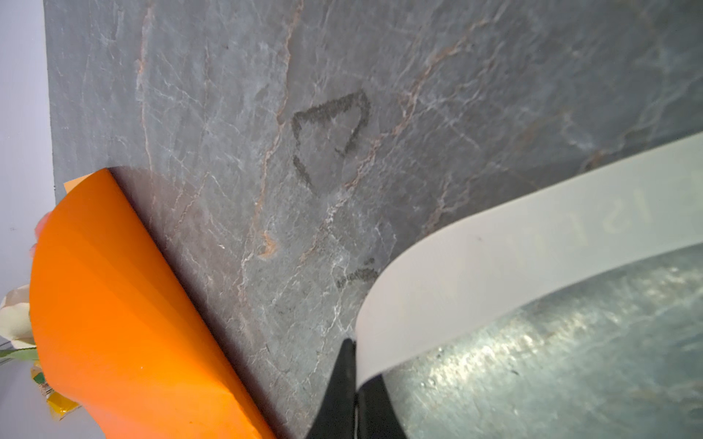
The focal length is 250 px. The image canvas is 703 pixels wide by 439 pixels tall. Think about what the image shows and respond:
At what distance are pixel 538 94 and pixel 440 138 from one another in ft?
0.10

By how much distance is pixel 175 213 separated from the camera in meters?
0.20

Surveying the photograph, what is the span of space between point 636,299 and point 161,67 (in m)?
0.25

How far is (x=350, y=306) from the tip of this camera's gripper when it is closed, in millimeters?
35

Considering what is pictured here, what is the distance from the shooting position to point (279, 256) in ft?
0.48

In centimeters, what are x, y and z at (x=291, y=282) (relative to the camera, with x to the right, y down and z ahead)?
(-3.8, 4.0, 14.7)

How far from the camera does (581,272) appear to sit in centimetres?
7.7

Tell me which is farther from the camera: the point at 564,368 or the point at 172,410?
the point at 172,410

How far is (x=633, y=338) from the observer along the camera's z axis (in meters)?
0.08

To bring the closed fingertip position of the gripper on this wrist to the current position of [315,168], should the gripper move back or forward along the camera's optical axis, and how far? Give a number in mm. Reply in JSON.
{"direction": "forward", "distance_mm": 24}

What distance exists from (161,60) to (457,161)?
0.19 m

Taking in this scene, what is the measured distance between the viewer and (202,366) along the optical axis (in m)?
0.19

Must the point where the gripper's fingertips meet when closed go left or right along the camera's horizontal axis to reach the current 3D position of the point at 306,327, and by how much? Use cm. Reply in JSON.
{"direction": "left", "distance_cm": 2.9}

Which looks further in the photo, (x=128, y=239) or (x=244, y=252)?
(x=128, y=239)

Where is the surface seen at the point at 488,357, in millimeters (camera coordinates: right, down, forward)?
(54, 55, 99)

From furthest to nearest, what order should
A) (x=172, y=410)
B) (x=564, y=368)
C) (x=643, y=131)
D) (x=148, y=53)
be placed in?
(x=172, y=410), (x=148, y=53), (x=564, y=368), (x=643, y=131)

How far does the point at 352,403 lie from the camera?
0.205 ft

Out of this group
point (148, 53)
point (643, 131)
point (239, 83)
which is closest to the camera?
point (643, 131)

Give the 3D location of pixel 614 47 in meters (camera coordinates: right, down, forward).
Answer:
(0.067, -0.040, 0.063)

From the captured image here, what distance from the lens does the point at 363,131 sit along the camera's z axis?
4.02 inches

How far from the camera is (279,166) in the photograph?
0.13 metres

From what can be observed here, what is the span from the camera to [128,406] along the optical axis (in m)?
0.19

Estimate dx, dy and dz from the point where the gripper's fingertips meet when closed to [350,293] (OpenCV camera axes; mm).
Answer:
(-1, -11, 32)

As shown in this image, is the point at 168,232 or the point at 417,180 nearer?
the point at 417,180

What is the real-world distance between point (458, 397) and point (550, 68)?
0.404 feet

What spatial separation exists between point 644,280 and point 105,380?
300 mm
